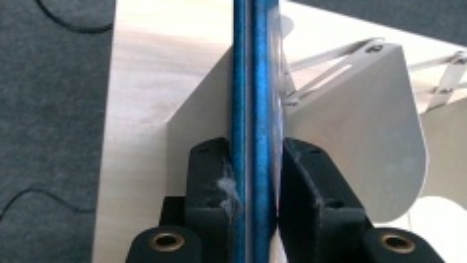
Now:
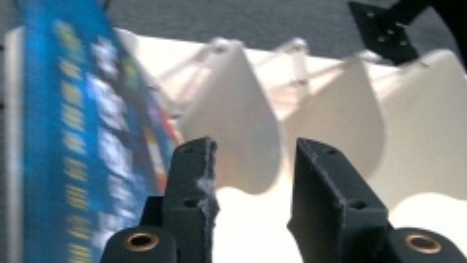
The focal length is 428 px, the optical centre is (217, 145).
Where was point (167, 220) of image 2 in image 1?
on the gripper
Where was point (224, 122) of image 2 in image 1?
[350, 121]
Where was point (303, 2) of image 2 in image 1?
out of view
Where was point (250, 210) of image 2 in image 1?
hidden
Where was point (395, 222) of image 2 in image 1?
out of view
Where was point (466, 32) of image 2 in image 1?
out of view
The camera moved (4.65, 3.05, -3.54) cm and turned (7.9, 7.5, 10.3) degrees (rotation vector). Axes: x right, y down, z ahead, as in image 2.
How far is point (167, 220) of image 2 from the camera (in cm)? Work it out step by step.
In image 1: it moves with the camera, so can't triangulate
Estimated depth ≈ 7.7 cm
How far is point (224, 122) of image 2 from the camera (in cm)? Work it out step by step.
In image 1: (350, 121)
Lens distortion: small
Corrected for the turn = (350, 121) rotated by (-7.9, -7.5, -10.3) degrees = (290, 162)
Parallax in x = 290 - 224 = 66 px
Pixels from centre = 290 - 217 = 73 px
Depth = (focal length · move right - pixels from centre · move ahead) / parallax = (428 · 4.65 - 73 · (-3.54)) / 66 = (1990.2 - (-258.42)) / 66 = 2248.62 / 66 = 34.1 cm
